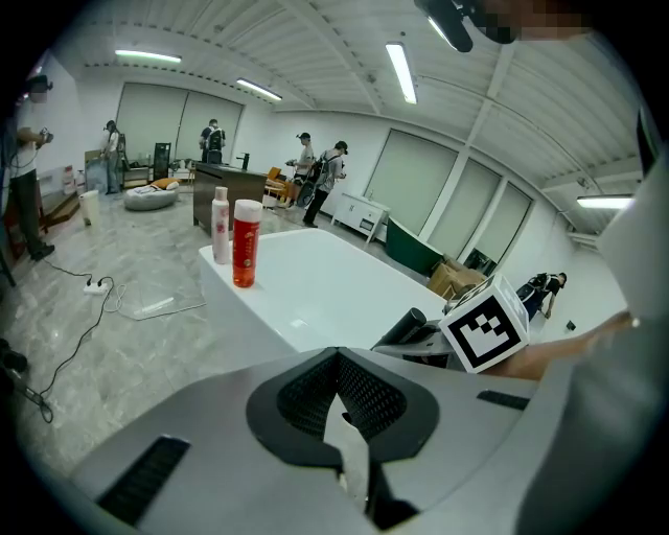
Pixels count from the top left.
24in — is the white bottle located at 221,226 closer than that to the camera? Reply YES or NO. YES
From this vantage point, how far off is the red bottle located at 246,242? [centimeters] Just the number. 30.5
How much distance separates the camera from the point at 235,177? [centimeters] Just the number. 111.0
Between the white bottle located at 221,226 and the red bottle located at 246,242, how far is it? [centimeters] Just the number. 13.1
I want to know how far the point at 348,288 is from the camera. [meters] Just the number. 0.961
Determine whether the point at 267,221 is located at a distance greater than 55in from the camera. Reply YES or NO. YES
